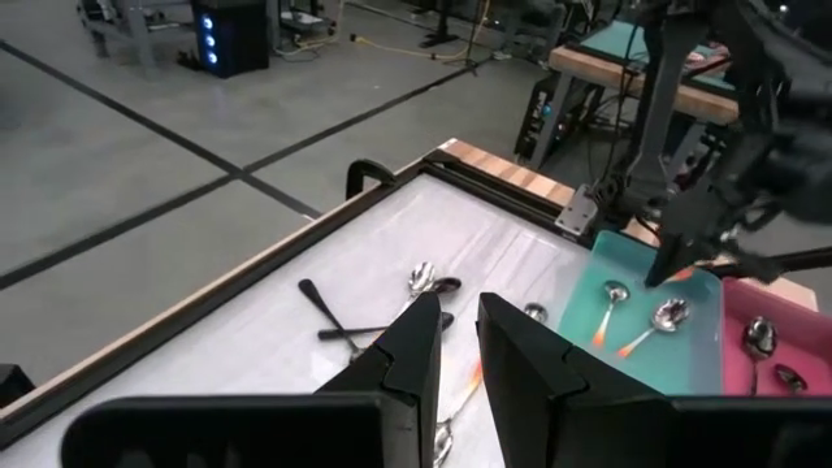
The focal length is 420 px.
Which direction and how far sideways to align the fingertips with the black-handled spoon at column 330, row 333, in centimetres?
Estimate: 12.2 centimetres to the left.
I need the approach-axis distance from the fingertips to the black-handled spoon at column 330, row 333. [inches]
Approximately 13.8 inches.
